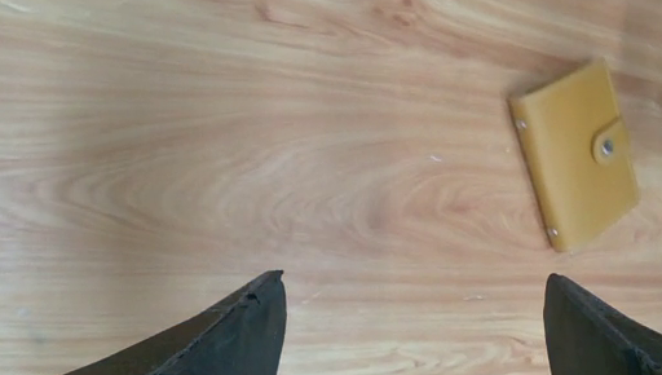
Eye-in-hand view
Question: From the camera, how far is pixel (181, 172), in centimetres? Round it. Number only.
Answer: 26

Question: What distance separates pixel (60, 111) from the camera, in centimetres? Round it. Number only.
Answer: 24

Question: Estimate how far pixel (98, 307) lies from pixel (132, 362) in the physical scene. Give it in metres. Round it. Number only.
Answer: 0.18

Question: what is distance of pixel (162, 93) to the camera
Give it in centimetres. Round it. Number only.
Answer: 26

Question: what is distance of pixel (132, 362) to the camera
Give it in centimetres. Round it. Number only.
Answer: 9

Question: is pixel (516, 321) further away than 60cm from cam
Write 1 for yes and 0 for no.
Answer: 0

